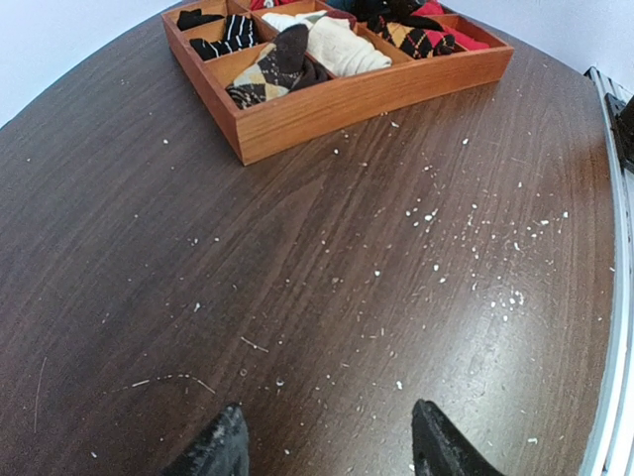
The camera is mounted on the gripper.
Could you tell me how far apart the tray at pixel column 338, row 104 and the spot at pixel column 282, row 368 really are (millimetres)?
199
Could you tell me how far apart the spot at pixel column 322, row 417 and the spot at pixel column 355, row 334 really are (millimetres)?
53
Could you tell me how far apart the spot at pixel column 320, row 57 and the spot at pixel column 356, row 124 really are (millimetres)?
68
